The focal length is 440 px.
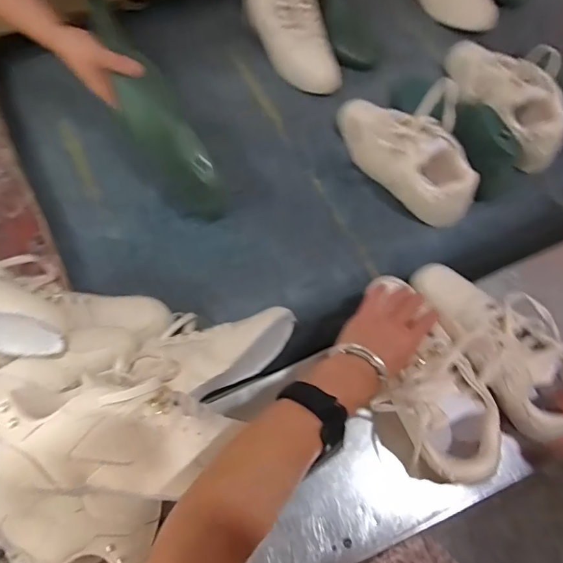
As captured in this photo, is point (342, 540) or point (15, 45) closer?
point (342, 540)

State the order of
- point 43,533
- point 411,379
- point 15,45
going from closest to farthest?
point 43,533 < point 411,379 < point 15,45

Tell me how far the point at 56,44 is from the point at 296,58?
390 mm

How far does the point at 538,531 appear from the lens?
117.1 centimetres

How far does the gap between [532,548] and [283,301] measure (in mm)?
1166

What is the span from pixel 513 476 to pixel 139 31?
3.257 ft

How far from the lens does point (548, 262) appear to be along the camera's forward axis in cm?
108.4

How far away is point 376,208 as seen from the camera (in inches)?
28.39

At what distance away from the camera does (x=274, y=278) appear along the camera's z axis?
0.656 meters

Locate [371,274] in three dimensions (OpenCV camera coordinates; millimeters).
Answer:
(139, -8, 680)

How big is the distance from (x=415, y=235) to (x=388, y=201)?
7.1 centimetres

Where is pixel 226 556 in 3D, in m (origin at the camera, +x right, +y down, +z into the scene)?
(-0.033, 0.165, 0.243)

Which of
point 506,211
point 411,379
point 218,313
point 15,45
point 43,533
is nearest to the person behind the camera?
point 43,533

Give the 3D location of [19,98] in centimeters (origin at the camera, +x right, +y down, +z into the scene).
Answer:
(-47.5, -32.5, 84.0)

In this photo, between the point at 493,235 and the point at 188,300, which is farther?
the point at 493,235

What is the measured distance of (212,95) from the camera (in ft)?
2.672

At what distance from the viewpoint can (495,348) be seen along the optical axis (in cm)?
48.6

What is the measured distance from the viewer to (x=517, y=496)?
121.0cm

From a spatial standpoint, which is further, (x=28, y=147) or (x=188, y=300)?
(x=28, y=147)

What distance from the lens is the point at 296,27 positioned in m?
0.825

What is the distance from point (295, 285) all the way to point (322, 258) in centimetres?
6.2

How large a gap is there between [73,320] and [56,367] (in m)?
0.060

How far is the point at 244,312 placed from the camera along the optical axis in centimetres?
63.9
